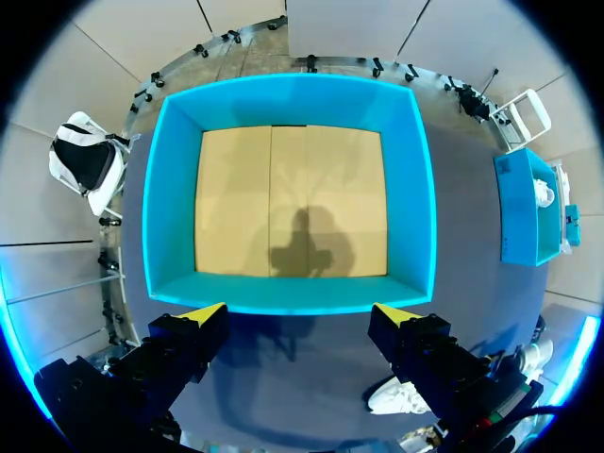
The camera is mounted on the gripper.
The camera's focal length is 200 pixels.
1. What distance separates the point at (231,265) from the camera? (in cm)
Somewhere near 33.8 centimeters.
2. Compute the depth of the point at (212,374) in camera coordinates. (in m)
The camera is 0.343 meters from the point at (212,374).
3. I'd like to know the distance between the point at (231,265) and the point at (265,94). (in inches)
Just about 11.4 inches.
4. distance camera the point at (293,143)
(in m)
About 0.337 meters from the camera.
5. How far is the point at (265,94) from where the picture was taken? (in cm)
Estimated at 24.2 centimeters.
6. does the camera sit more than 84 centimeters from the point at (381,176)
no
